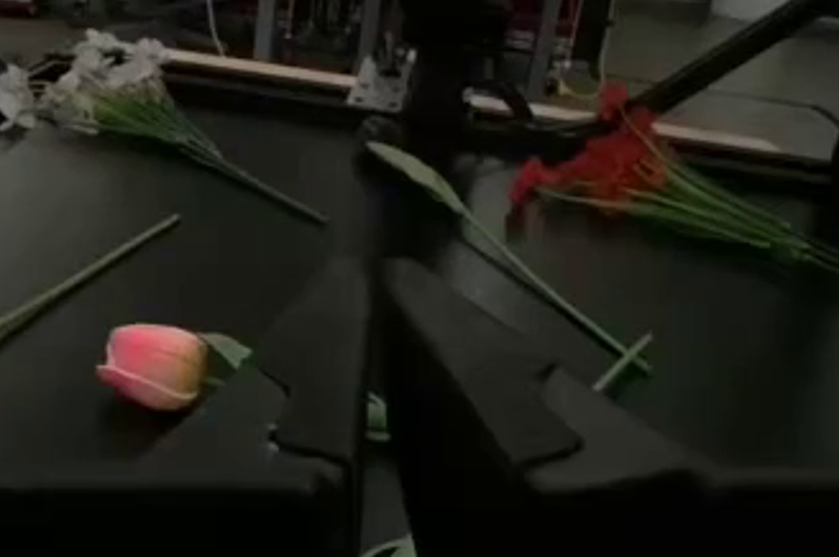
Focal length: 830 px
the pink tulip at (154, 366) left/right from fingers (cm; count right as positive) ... -7
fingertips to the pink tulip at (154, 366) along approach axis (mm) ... 203
